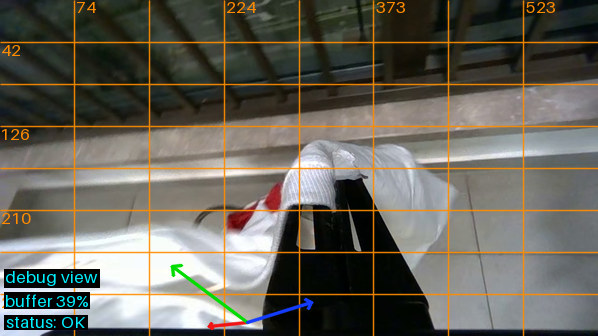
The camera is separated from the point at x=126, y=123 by 89.2 cm.
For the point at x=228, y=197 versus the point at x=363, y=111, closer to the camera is the point at x=363, y=111.
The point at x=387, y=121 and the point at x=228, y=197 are 63.1 cm apart.
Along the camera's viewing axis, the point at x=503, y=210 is 81.5 cm out.
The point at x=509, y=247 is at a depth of 78.0 cm.
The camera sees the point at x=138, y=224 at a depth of 116.0 cm.
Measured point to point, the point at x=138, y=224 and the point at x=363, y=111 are 95.1 cm apart.
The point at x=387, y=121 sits 70.9 cm from the camera.
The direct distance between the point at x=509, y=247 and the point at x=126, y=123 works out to 111.4 cm.
